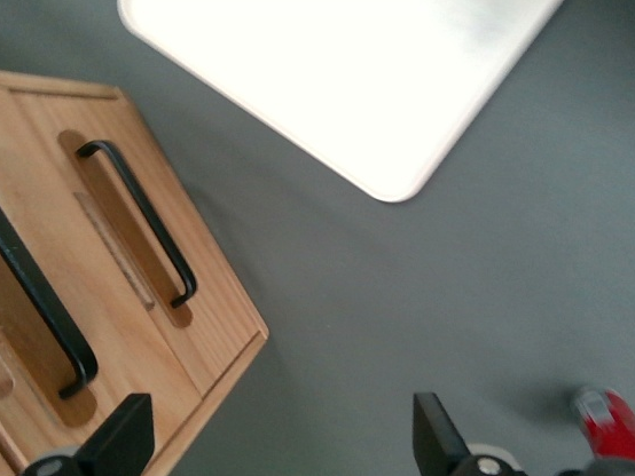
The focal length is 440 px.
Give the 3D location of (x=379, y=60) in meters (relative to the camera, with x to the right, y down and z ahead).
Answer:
(0.061, -0.175, 0.438)

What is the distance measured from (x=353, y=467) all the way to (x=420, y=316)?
0.23 meters

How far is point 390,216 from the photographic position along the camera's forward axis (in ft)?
1.56

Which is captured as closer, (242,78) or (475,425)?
(242,78)

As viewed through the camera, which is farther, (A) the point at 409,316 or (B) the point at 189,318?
(A) the point at 409,316

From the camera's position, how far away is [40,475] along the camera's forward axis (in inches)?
3.66

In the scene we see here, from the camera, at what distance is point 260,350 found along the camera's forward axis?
1.824 ft

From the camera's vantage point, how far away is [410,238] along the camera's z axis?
1.564 ft

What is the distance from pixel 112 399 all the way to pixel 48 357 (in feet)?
0.19

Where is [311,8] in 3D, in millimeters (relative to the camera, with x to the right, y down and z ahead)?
(-6, -227, 440)

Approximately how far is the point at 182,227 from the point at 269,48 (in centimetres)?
21.1

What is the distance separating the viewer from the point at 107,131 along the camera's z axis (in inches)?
17.62

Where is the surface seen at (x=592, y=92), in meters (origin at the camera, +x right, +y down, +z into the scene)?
(0.248, -0.132, 0.406)

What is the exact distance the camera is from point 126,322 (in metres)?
0.35

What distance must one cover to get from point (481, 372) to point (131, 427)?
0.46m

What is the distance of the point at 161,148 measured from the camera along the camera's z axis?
518 mm

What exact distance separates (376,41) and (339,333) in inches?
12.59

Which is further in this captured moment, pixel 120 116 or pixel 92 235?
pixel 120 116

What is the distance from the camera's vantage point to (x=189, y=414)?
370 mm

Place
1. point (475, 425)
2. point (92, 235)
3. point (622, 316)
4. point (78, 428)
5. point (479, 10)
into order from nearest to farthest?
point (78, 428) < point (92, 235) < point (479, 10) < point (622, 316) < point (475, 425)

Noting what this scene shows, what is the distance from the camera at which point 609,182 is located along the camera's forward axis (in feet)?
1.38

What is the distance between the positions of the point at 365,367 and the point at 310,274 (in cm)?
13.3

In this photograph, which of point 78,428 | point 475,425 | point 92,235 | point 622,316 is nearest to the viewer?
point 78,428
